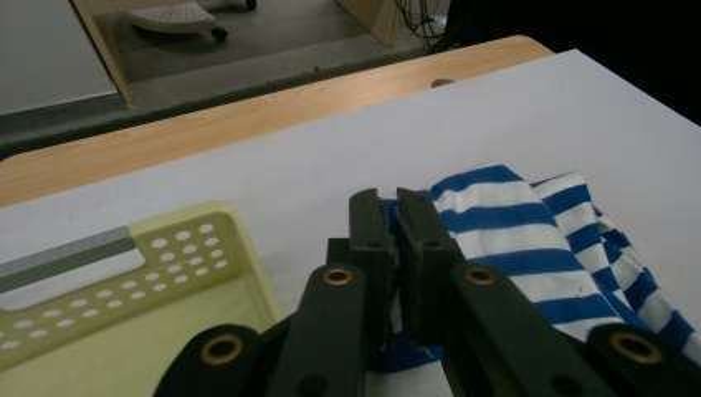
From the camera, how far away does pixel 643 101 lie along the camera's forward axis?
50.6 cm

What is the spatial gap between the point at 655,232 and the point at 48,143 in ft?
5.002

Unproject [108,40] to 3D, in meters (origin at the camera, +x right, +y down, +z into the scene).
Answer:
(-0.862, -0.562, 1.264)

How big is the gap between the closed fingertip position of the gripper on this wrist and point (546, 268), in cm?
5.6

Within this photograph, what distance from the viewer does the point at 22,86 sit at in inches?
43.34

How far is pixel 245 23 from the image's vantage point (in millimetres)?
1728

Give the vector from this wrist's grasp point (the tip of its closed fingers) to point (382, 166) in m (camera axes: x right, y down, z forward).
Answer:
(0.025, -0.042, 0.274)

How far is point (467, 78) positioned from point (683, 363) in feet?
1.793

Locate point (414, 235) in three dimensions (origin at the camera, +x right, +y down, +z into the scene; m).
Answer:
(0.015, 0.009, 0.086)

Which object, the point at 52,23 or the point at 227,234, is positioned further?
the point at 52,23

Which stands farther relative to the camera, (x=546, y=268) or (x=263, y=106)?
(x=263, y=106)

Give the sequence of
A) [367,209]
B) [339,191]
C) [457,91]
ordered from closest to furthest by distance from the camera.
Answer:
[367,209] → [339,191] → [457,91]

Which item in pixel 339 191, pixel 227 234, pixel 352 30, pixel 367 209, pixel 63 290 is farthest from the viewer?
pixel 352 30

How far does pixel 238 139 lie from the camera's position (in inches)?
16.61

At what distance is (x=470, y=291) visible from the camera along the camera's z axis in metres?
0.068

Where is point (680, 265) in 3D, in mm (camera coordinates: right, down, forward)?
(312, 63, 338)

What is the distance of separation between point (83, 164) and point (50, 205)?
75mm

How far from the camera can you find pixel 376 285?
82mm

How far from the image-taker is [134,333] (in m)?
0.260

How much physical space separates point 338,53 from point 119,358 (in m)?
1.585

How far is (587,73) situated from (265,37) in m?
1.468

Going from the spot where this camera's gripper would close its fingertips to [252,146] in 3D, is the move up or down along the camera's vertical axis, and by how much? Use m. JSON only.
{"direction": "up", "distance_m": 0.064}

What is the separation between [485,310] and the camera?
0.206 feet

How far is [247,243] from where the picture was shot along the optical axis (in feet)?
0.733

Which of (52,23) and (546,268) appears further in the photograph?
(52,23)

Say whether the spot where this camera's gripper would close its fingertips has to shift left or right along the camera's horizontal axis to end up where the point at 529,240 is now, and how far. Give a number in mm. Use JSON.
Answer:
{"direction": "right", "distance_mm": 51}

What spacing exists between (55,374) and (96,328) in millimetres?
34
